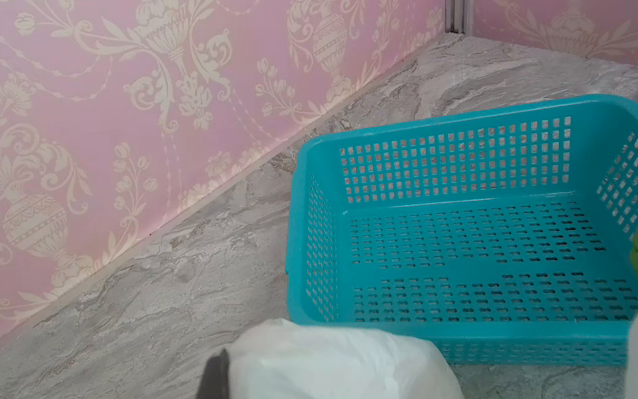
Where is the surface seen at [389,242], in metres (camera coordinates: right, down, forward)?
(0.082, 0.047, 0.565)

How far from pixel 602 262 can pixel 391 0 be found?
0.537 m

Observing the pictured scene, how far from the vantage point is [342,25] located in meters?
0.750

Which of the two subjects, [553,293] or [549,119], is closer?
[553,293]

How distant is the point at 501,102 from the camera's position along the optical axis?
2.364ft

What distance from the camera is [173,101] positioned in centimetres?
59.0

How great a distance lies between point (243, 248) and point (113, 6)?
360mm

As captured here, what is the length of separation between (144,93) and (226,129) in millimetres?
162

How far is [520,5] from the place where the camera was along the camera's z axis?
85.4 centimetres

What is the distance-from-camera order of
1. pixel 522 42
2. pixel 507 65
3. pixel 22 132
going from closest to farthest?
1. pixel 22 132
2. pixel 507 65
3. pixel 522 42

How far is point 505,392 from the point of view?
1.419 feet

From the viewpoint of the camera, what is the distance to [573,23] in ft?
2.667

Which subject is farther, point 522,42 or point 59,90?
point 522,42

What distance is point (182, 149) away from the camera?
0.637 metres

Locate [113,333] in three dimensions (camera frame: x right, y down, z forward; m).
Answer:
(-0.273, 0.166, 0.523)

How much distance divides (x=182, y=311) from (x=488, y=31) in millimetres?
818

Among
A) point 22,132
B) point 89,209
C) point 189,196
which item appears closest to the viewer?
point 22,132

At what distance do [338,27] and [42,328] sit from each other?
0.671 metres

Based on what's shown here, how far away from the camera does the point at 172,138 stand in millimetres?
617

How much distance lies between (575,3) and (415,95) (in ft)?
1.004

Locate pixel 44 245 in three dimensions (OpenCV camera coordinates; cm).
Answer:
(-40.6, 6.7, 54.8)

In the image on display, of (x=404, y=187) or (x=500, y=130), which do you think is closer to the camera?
(x=500, y=130)

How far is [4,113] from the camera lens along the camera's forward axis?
43.9 centimetres
